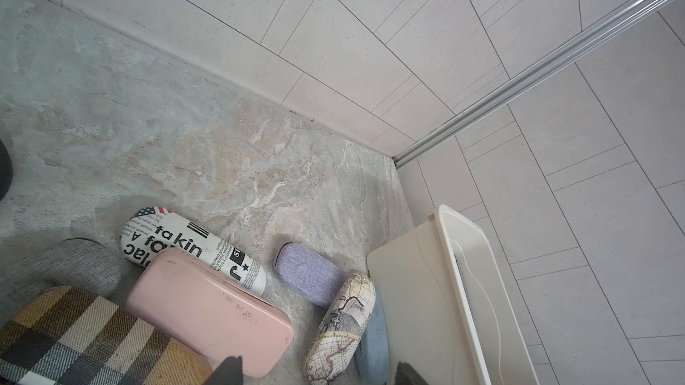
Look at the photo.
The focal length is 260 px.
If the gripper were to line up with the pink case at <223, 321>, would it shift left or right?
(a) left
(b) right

a

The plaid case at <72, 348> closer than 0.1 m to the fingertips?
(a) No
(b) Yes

a

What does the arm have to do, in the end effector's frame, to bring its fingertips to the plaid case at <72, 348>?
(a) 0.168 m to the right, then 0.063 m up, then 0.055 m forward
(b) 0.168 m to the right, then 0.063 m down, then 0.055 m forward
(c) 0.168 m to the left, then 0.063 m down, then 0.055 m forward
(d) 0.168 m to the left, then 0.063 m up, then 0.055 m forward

c

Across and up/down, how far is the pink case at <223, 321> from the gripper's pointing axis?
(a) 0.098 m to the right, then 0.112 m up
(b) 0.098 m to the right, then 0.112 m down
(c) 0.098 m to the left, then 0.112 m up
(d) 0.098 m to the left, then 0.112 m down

d

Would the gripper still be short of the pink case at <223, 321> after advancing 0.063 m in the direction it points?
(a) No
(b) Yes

b

